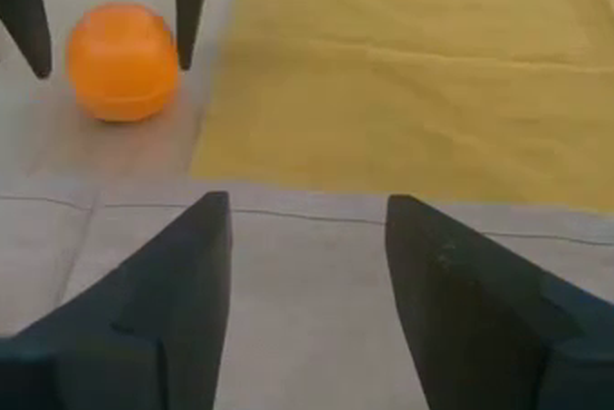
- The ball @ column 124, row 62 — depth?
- It's 10.3 inches away.
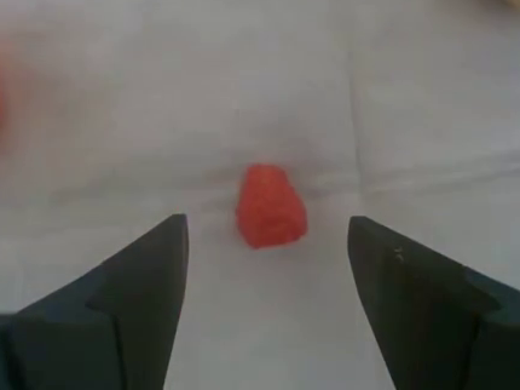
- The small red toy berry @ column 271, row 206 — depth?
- It's 4.9 inches away.
